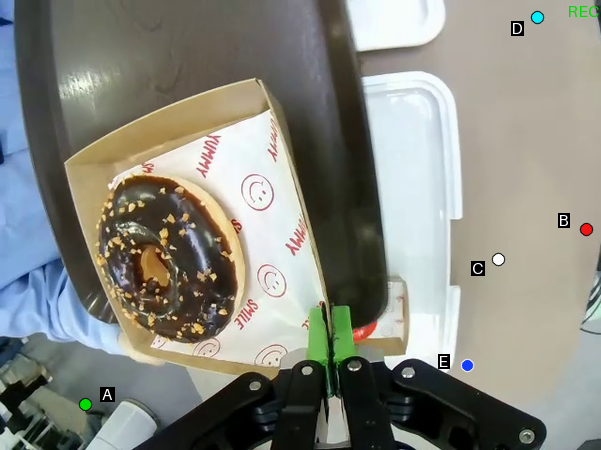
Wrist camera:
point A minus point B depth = 233.6 cm
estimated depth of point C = 43.7 cm
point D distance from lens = 30.8 cm
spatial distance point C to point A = 378.6 cm
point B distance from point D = 32.9 cm
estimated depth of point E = 50.9 cm
